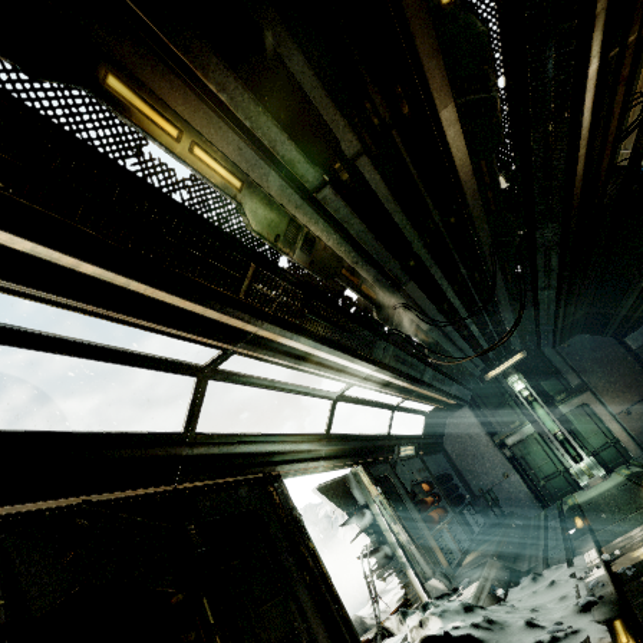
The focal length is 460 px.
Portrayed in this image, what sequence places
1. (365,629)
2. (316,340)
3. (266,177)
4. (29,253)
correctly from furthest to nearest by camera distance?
(365,629) > (316,340) > (266,177) > (29,253)

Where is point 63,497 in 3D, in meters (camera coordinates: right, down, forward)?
(-2.05, 1.39, 3.62)

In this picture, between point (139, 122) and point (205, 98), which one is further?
point (205, 98)

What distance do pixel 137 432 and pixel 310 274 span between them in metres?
2.48

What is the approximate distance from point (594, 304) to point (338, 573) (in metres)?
15.9

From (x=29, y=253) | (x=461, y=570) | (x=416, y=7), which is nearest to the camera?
(x=29, y=253)

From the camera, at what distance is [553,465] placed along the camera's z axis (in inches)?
625

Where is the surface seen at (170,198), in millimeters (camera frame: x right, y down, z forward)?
(-1077, -873, 3179)

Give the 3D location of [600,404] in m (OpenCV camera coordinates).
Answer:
(9.17, 2.69, 15.67)

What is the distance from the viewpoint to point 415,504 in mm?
11165

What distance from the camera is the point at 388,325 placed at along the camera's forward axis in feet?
25.4

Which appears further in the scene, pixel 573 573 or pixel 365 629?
pixel 365 629

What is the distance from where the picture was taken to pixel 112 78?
260 cm

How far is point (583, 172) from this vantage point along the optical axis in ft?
18.2

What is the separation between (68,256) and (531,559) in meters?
10.9

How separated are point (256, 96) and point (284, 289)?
2.02m

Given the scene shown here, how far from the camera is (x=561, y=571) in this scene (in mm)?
7899

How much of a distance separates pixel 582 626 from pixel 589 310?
9.86m

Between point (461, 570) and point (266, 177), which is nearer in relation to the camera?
point (266, 177)

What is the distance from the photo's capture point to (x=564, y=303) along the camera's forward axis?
11113 millimetres

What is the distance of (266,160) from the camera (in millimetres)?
4038

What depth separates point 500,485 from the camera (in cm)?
1638

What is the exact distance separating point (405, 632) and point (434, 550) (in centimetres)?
241
